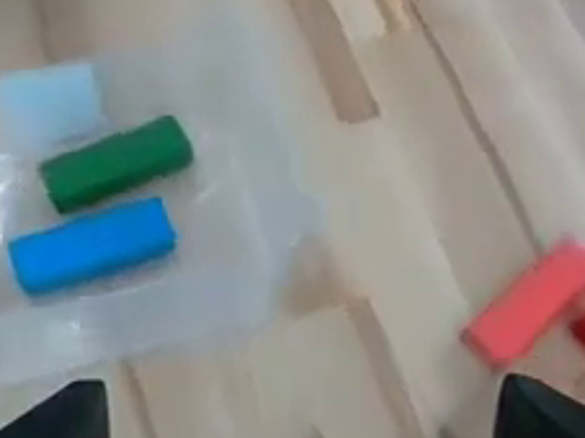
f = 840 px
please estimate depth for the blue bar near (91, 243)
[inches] 15.6 inches
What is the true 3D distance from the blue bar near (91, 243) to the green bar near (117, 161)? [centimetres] 4.7 centimetres
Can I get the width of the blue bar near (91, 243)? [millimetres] 31 millimetres
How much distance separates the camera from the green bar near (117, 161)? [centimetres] 41.5 centimetres
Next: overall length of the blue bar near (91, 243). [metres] 0.077 metres
